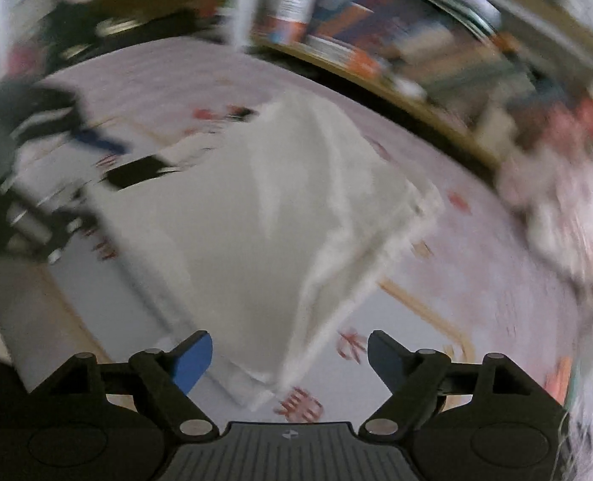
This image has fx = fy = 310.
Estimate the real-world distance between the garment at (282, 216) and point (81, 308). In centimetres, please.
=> 18.5 cm
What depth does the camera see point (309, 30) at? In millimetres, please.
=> 570 mm
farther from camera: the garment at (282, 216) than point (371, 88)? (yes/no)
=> no
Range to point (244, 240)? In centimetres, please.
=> 25.6 cm
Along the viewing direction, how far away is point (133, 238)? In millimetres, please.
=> 234 mm
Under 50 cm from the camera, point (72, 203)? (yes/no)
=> yes
